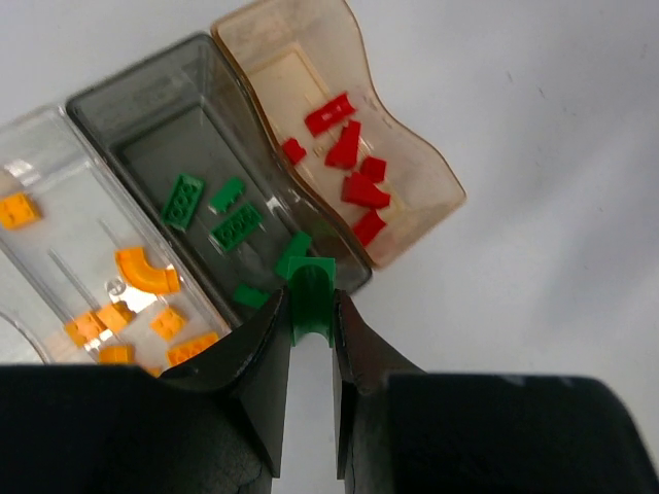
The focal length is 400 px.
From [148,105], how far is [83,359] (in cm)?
15.5

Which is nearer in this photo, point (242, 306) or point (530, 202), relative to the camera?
point (242, 306)

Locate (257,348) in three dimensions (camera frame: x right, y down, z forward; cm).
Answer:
(-1.6, 2.2, 8.9)

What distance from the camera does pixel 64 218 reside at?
23.7 centimetres

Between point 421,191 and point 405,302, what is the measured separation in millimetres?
84

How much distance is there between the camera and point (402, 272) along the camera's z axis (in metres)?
0.306

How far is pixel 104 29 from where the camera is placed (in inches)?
9.84

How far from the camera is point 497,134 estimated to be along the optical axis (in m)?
0.342

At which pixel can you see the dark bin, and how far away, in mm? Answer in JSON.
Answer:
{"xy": [155, 114], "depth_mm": 252}

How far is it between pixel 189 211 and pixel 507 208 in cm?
25.5

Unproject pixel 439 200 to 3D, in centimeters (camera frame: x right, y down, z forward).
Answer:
(7.2, -3.2, 26.1)

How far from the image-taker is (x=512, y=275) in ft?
1.110

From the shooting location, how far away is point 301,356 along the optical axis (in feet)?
0.914

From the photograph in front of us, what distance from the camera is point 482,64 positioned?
1.120 feet

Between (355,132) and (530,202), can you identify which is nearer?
(355,132)

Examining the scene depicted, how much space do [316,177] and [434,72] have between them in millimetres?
138

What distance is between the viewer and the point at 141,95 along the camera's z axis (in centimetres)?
21.9

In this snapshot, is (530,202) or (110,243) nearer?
(110,243)

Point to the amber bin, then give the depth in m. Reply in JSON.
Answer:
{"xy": [412, 135], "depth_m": 0.256}

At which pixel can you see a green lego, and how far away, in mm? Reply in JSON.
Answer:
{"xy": [310, 293], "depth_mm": 143}

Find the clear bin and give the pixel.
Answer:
(62, 175)
